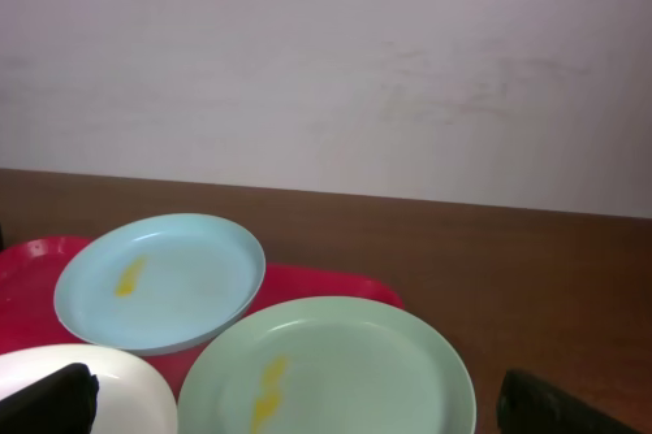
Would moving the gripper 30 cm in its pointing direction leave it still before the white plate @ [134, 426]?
No.
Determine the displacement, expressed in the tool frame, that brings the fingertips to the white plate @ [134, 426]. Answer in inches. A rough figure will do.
Left 4 in, down 6 in and forward 5 in.
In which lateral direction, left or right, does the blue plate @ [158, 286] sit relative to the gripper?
Left.
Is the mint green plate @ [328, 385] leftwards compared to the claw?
No.
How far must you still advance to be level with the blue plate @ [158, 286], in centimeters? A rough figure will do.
27 cm.
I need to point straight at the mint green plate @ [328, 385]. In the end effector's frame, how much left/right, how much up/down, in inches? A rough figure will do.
Right 1 in and down 6 in.
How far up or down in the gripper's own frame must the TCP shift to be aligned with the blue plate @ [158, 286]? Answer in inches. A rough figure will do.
Down 6 in.
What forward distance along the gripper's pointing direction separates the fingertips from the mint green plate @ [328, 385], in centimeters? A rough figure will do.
15 cm.
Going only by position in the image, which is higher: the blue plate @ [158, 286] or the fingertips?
The blue plate @ [158, 286].
